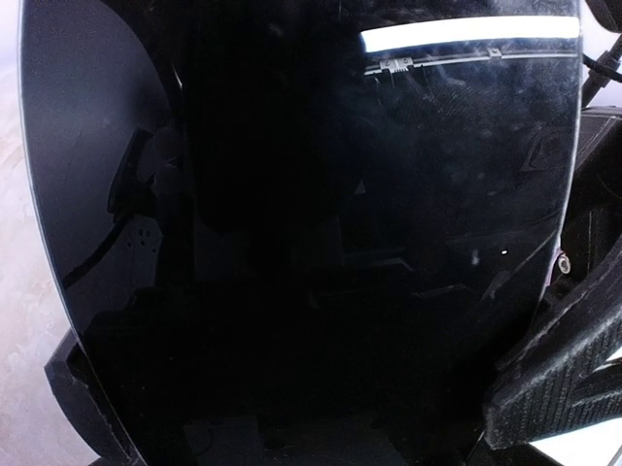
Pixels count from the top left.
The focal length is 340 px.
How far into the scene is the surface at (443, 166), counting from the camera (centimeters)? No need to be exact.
4 cm.

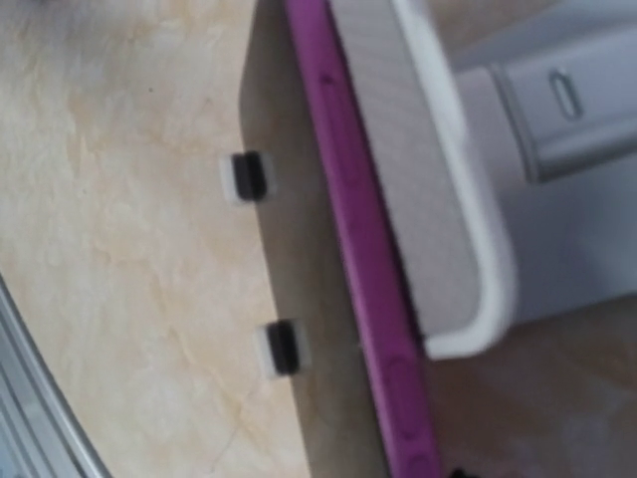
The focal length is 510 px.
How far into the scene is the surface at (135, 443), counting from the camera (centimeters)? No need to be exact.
20 cm.

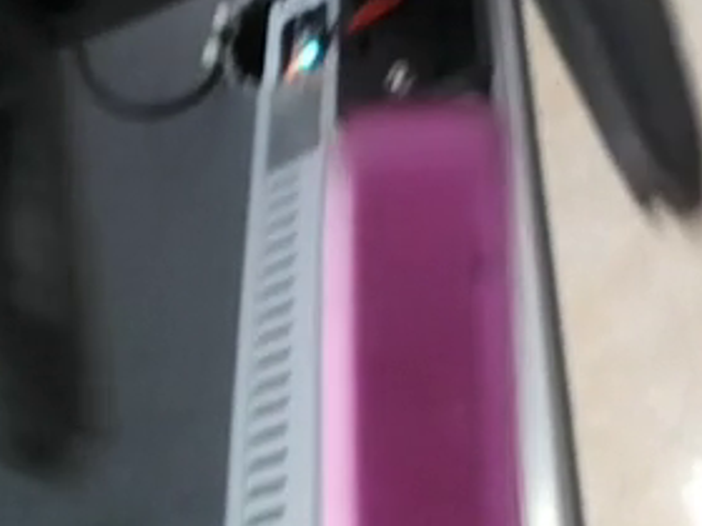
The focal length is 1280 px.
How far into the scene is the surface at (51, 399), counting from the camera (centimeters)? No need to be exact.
12 cm.

